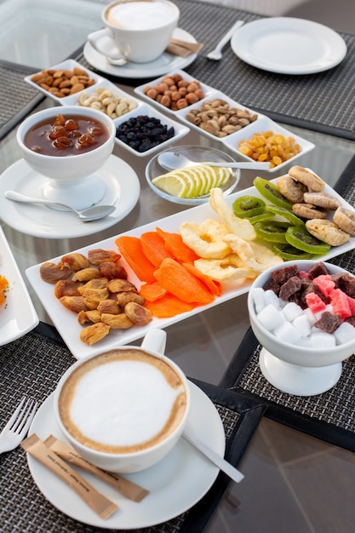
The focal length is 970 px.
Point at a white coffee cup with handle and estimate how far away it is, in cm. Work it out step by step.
Pixel: (124, 405)
Edges: (70, 443), (179, 368)
Size in the image = sqrt((179 - 70)^2 + (443 - 368)^2) = 132 px
Physical size ≈ 10.6 cm
Depth = focal length * physical size / size in the image = 970 * 10.6 / 132 = 77.9 cm
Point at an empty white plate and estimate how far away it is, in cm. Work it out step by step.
Pixel: (289, 45)
Edges: (231, 41), (346, 50)
Size in the image = sqrt((346 - 231)^2 + (50 - 41)^2) = 115 px
Physical size ≈ 15.3 cm
Depth = focal length * physical size / size in the image = 970 * 15.3 / 115 = 129.1 cm
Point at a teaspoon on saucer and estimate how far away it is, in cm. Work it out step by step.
Pixel: (186, 162)
Edges: (157, 159), (269, 167)
Size in the image = sqrt((269 - 157)^2 + (167 - 159)^2) = 112 px
Physical size ≈ 12.7 cm
Depth = focal length * physical size / size in the image = 970 * 12.7 / 112 = 110.0 cm
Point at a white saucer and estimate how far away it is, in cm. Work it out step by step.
Pixel: (157, 479)
Edges: (41, 491), (223, 454)
Size in the image = sqrt((223 - 41)^2 + (491 - 454)^2) = 186 px
Physical size ≈ 15.0 cm
Depth = focal length * physical size / size in the image = 970 * 15.0 / 186 = 78.2 cm
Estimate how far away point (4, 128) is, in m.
1.16
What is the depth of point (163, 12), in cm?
126.4
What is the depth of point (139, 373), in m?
0.80
